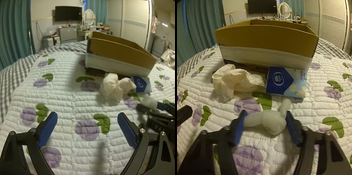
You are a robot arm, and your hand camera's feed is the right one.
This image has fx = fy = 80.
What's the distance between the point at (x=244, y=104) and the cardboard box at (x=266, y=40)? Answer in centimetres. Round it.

Somewhere around 12 cm.

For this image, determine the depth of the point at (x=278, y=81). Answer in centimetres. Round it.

14 cm.

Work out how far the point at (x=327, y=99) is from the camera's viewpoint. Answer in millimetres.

127 mm or so.

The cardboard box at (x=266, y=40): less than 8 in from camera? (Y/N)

Y.

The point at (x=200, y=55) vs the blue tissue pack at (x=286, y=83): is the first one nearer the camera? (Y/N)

N.

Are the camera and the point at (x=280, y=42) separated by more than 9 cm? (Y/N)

Y.

